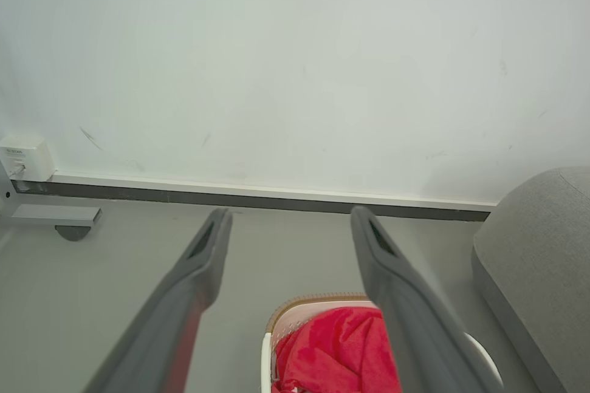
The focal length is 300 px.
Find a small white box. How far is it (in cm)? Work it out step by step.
Position in the image: (23, 150)
Edges: (16, 135), (34, 181)
Size in the image = √((34 − 16)² + (181 − 135)²) = 49 px
Actual size ≈ 10.9 cm
Distance = focal length × actual size ÷ size in the image = 300 × 10.9 ÷ 49 = 66.7 cm
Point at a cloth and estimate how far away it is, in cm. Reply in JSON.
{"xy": [333, 355], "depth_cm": 42.5}
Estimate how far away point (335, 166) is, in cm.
76.4
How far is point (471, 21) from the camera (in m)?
0.572
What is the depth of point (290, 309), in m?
0.431
